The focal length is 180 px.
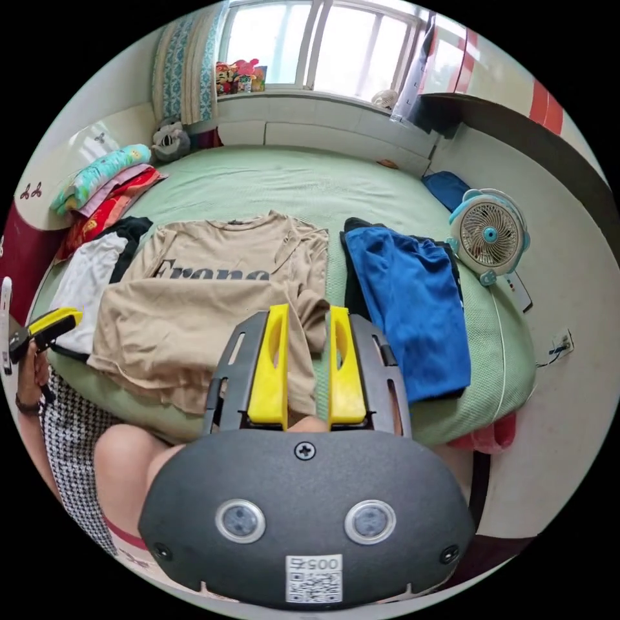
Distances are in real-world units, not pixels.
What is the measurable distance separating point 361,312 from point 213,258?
1.267 feet

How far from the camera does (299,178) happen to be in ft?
2.445

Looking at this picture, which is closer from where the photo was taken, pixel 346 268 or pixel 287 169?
pixel 346 268

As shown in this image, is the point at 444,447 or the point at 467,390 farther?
the point at 444,447

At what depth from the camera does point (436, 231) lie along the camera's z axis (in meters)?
0.657

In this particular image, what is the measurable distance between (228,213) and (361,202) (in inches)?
20.63

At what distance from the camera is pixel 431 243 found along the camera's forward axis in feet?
1.197

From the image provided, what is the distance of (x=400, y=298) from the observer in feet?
0.939

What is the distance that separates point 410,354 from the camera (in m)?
0.254

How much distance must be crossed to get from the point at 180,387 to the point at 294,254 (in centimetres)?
38.0

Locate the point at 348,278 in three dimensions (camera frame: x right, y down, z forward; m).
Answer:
(0.077, -0.076, 0.374)

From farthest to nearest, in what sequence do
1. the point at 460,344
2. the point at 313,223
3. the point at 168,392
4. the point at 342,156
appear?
the point at 342,156 > the point at 313,223 > the point at 460,344 > the point at 168,392

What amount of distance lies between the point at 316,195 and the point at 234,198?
32.3 centimetres

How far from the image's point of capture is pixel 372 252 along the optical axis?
31.7 centimetres

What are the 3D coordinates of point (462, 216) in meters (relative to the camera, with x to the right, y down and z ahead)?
(0.563, -0.363, 0.476)

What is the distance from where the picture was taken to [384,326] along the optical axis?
0.262 m

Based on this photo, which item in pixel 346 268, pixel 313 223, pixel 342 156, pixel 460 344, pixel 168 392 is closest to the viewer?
pixel 168 392

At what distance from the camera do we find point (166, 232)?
41.4 centimetres

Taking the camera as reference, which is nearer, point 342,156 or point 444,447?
point 444,447

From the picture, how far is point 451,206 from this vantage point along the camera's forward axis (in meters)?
0.850

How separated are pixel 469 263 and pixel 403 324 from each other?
22.71 inches

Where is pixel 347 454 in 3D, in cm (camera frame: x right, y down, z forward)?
(1.1, 4.2, 4.4)

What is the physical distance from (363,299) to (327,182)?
2.472ft
